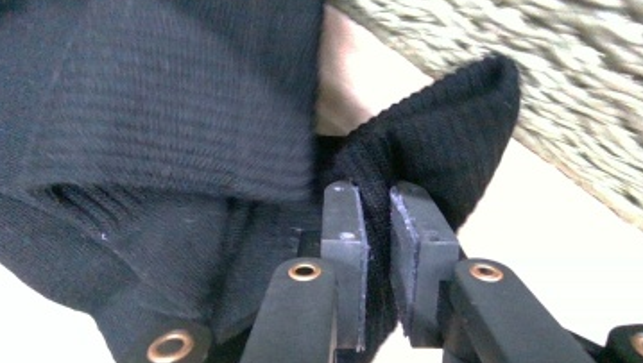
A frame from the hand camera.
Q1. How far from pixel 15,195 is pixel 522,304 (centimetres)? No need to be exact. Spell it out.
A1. eleven centimetres

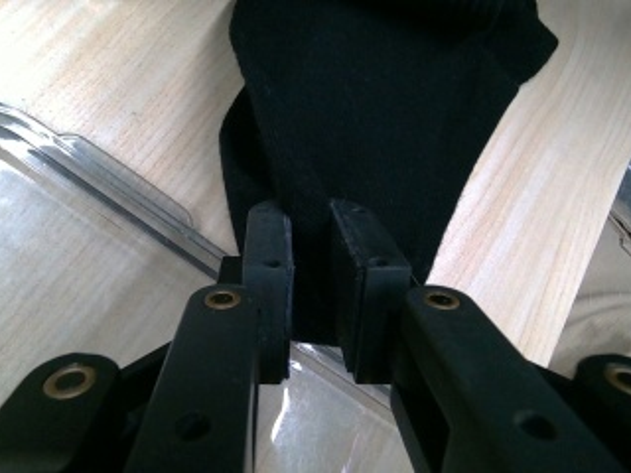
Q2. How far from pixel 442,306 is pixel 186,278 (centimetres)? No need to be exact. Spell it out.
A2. seven centimetres

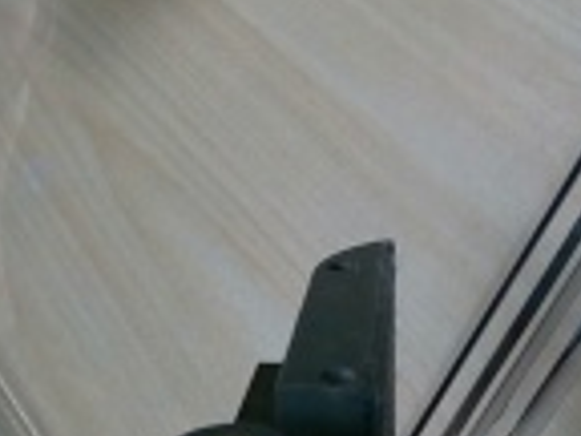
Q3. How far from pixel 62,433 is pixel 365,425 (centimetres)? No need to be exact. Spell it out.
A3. twelve centimetres

